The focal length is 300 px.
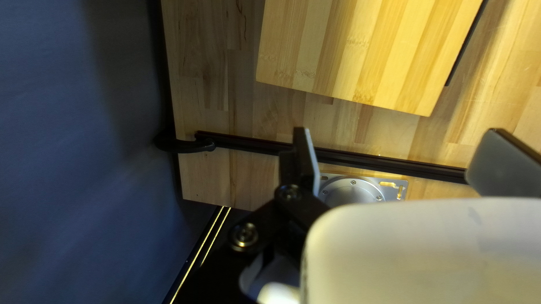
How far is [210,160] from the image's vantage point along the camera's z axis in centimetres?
59.2

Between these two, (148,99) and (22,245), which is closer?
(22,245)

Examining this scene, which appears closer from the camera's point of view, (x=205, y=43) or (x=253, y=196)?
(x=205, y=43)

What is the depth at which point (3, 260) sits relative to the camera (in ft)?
1.03

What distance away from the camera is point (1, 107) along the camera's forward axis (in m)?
0.29

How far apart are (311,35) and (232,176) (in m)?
0.37

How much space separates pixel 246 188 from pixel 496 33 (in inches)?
18.74

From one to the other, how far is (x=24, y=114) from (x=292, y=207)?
347 mm

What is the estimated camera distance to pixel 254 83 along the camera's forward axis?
499 mm

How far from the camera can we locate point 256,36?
0.47m

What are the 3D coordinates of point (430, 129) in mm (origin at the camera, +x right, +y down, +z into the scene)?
(263, -26, 477)

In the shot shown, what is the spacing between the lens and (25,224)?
33.1cm

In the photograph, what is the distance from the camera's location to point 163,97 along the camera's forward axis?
56.6cm

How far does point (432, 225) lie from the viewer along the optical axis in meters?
0.07

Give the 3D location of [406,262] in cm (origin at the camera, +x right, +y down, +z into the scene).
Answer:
(2.9, 2.5, 6.3)

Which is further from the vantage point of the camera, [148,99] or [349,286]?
[148,99]

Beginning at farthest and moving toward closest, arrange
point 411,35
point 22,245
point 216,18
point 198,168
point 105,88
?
point 198,168 > point 216,18 > point 105,88 > point 22,245 > point 411,35

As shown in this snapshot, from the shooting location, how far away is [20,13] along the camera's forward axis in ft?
0.97

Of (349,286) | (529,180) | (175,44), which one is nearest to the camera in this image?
(349,286)

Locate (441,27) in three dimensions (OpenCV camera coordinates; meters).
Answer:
(0.160, -0.108, 0.273)

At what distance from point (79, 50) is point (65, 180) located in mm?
164

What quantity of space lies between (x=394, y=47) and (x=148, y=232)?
0.53 metres

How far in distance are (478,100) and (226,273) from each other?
0.50 metres
